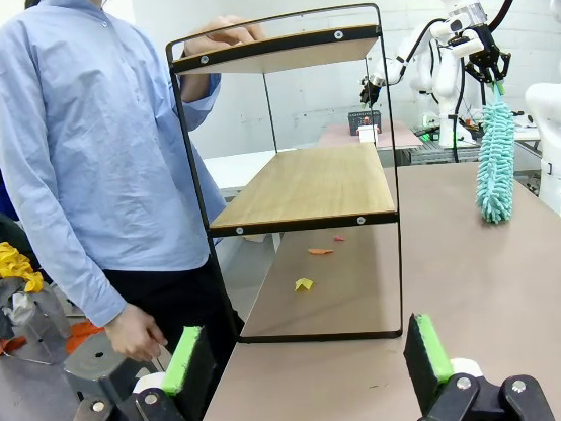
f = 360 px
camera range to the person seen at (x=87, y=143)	502 millimetres
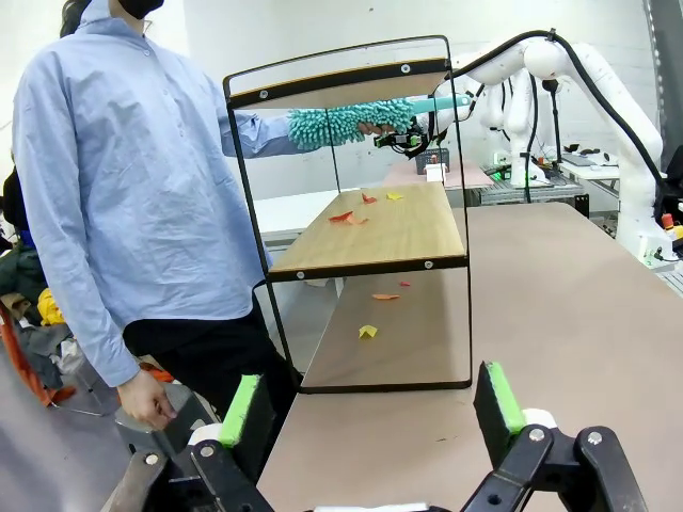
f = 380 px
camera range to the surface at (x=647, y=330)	418 millimetres
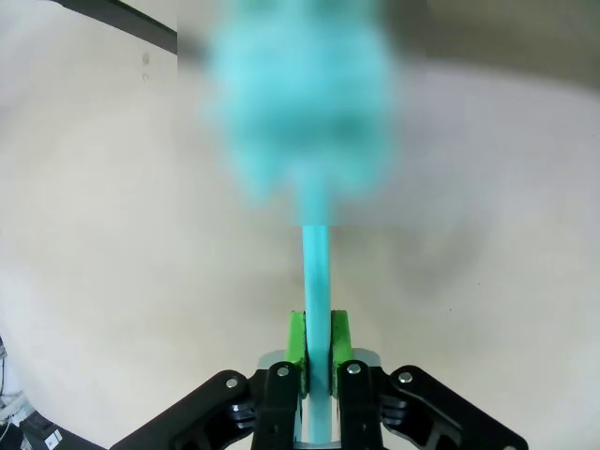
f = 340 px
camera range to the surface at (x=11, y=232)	315 millimetres
